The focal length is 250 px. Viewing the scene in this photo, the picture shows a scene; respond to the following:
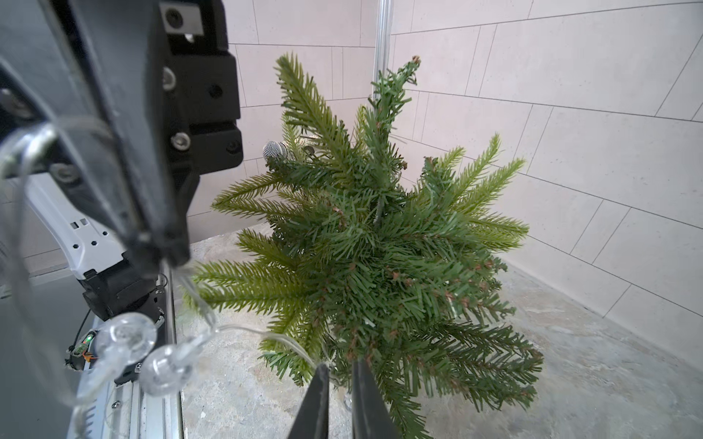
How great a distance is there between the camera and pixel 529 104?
19.95 inches

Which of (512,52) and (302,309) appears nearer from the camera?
(302,309)

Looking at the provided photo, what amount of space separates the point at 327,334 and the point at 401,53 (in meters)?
0.816

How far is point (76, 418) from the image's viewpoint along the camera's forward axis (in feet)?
1.124

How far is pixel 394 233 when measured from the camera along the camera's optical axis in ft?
0.672

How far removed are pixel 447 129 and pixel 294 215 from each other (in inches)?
24.94

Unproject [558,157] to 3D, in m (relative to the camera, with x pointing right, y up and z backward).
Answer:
(0.436, 0.142, -0.492)

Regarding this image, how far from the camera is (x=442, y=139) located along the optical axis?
0.697 m

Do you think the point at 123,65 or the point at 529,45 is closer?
the point at 123,65

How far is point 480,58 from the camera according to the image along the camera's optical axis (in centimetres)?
55.7

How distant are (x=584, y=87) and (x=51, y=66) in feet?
2.156

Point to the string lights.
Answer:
[166, 370]

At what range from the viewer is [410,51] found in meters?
0.701

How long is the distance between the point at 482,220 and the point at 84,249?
0.504m

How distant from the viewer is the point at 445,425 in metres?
0.340

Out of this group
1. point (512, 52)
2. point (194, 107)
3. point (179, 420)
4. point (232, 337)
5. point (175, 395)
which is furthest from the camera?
point (512, 52)

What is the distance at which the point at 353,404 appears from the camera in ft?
0.261

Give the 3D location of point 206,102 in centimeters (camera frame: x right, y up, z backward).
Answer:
(-6.1, 5.5, -11.2)
